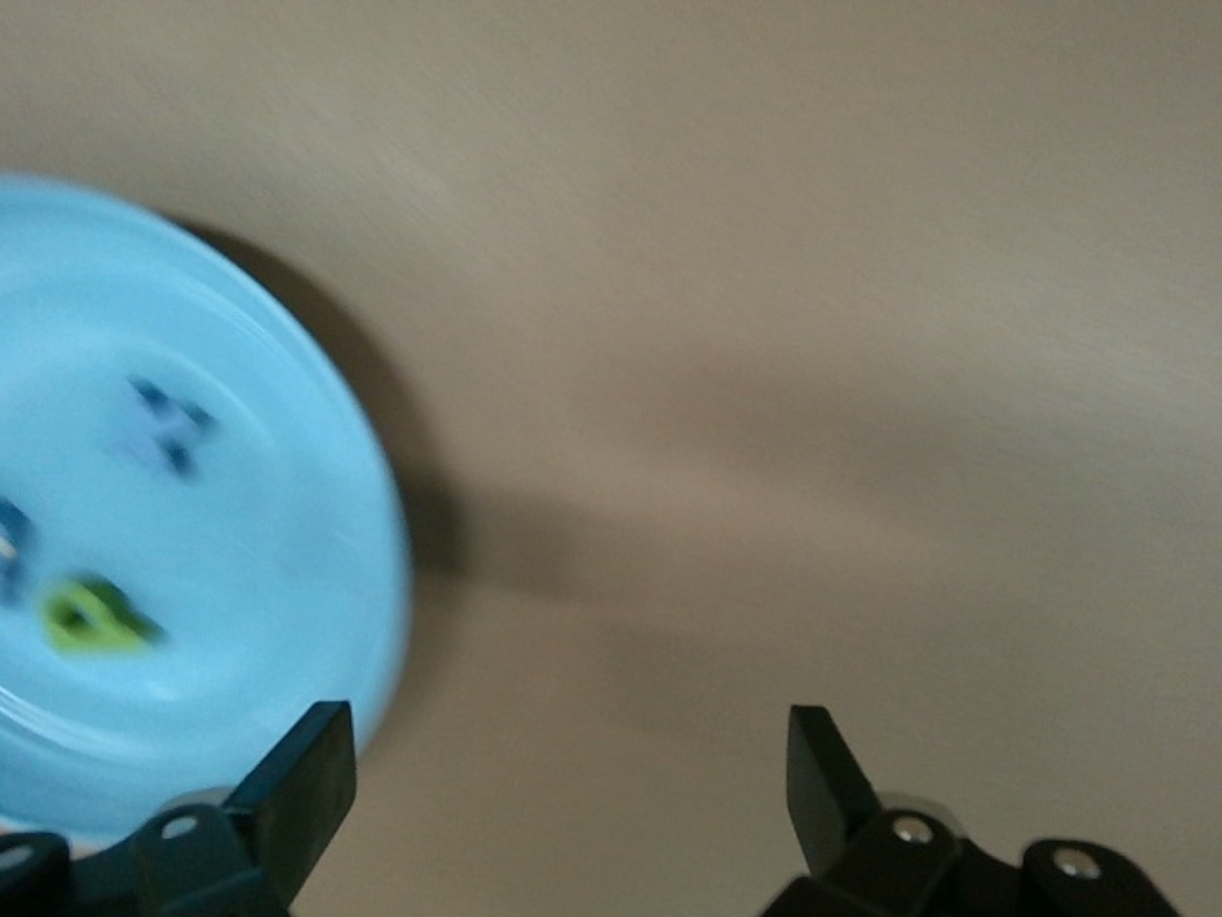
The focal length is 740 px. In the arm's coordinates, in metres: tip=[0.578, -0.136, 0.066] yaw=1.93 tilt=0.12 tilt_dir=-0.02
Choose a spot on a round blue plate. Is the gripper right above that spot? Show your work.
Round blue plate: pixel (210, 631)
Where the gripper would land: (594, 617)
Offset right in the picture ≈ -0.124 m
Offset up in the picture ≈ -0.004 m
Picture right, in the arm's axes = (cos(yaw), sin(yaw)) = (cos(1.93), sin(1.93)) = (-0.352, 0.936)
Picture up, in the arm's axes = (-sin(yaw), cos(yaw)) = (-0.936, -0.352)
Move = offset right × picture right + offset up × picture up = -0.124 × (-0.352, 0.936) + (-0.004) × (-0.936, -0.352) = (0.047, -0.115) m
Target = tip + move = (0.578, -0.136) + (0.047, -0.115) = (0.625, -0.251) m
Length of the move = √(0.047² + (-0.115)²) = 0.124 m
Lined up (within 0.02 m)? 0.124 ≥ 0.02, so no
